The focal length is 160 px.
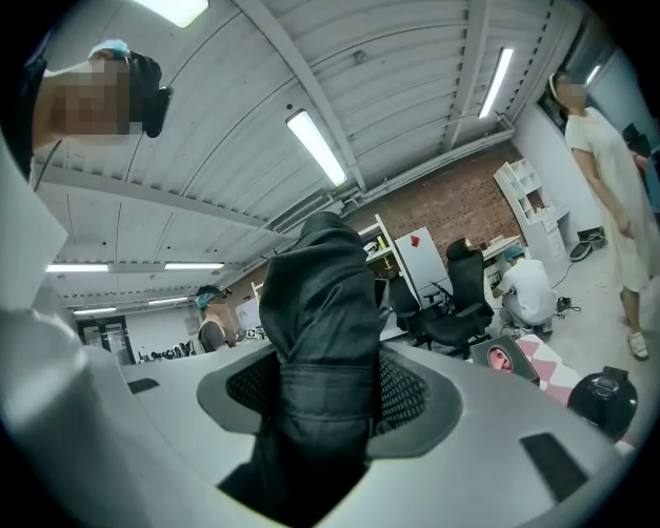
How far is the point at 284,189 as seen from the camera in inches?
95.81

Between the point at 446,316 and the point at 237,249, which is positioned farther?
the point at 237,249

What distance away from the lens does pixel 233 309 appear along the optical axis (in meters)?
4.819

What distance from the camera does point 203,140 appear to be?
3.636ft

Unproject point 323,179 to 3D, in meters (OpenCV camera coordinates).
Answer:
(-0.109, -1.462, 2.553)

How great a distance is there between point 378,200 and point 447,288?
2158 mm

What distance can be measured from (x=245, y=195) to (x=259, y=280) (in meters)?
2.742

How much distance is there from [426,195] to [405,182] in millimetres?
510

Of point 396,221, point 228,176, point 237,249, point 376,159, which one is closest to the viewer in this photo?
point 228,176

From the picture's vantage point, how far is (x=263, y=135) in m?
1.394

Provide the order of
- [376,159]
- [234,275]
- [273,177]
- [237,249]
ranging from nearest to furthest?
[273,177] < [376,159] < [237,249] < [234,275]

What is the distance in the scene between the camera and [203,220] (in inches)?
85.64

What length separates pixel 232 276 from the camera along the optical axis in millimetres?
4761

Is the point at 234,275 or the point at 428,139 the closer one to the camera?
the point at 428,139

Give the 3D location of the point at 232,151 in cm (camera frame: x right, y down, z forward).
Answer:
(-110.6, -126.8, 141.2)

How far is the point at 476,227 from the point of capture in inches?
94.31

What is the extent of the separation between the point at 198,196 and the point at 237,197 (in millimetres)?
571

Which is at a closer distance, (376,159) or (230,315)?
(376,159)

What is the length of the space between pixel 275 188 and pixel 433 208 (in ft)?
9.590

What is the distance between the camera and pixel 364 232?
261.9cm

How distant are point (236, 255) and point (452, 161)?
5.491 m

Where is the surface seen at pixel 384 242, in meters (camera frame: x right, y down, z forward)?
(0.921, -0.363, 2.585)

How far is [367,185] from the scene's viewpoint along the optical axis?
3.196m
